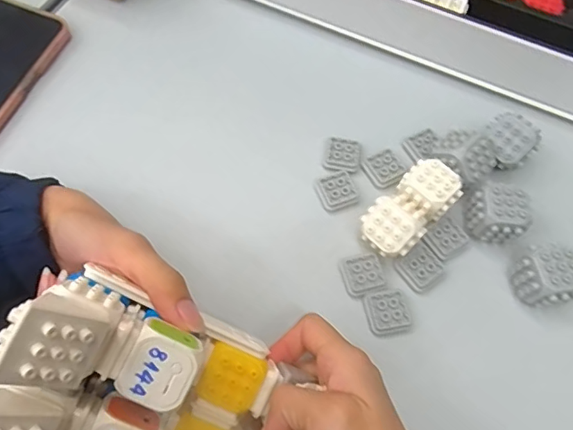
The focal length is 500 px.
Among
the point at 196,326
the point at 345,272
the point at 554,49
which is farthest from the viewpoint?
the point at 554,49

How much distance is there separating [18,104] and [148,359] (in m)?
0.28

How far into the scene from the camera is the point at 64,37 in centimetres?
41.1

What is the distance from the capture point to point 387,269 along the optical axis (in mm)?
347

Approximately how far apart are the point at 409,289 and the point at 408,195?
6.5 centimetres

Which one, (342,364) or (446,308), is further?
(446,308)

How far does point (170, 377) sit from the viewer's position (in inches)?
8.40

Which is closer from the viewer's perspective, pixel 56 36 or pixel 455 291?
pixel 455 291

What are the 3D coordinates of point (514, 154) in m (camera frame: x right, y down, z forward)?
(0.163, -0.044, 0.372)

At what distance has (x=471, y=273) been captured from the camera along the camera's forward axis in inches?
14.08

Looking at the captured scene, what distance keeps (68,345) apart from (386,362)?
0.21 meters

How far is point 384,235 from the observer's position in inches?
13.20

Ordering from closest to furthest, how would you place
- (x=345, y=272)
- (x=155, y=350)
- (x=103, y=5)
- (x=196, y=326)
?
1. (x=155, y=350)
2. (x=196, y=326)
3. (x=345, y=272)
4. (x=103, y=5)

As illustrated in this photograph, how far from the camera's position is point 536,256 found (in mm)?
332

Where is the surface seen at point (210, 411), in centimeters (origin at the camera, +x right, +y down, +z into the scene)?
(-4.0, 10.2, 26.0)

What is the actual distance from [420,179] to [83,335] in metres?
0.24

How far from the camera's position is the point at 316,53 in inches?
17.87

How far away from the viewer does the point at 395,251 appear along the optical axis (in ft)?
1.10

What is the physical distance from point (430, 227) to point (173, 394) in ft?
0.72

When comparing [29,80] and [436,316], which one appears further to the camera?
[29,80]

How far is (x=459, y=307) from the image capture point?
353mm

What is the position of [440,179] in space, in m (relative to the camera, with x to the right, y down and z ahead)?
(0.105, -0.024, 0.350)

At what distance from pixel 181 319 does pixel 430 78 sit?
32.4cm
